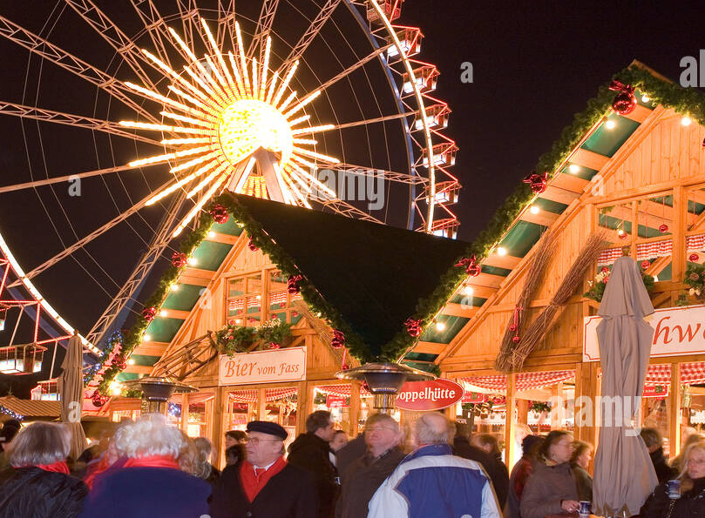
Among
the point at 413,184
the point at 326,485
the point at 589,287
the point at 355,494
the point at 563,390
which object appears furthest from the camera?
the point at 413,184

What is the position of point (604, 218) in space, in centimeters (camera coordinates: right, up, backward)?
(314, 50, -1440)

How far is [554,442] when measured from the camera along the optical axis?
9246 mm

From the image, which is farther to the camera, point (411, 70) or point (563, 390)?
point (411, 70)

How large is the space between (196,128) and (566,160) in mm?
11506

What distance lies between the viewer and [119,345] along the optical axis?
20966 mm

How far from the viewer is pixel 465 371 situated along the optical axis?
615 inches

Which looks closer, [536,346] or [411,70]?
[536,346]

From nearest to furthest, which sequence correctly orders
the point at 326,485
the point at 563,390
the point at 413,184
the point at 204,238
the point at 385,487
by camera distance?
the point at 385,487
the point at 326,485
the point at 563,390
the point at 204,238
the point at 413,184

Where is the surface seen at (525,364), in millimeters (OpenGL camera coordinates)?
(2161, -1320, -14502)

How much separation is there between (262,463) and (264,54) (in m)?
18.4

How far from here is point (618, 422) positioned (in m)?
9.50

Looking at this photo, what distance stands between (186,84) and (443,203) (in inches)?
268

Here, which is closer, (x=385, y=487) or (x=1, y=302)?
(x=385, y=487)

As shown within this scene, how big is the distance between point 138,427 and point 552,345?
9637mm

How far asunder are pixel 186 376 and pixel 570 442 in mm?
11898

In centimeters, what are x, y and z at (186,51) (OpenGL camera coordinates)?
(-345, 430, -2375)

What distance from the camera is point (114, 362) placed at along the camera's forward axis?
20911 mm

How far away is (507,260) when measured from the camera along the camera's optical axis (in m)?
15.2

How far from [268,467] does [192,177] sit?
1675 centimetres

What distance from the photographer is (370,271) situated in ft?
62.3

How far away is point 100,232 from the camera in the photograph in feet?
75.3

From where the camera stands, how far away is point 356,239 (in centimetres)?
2027
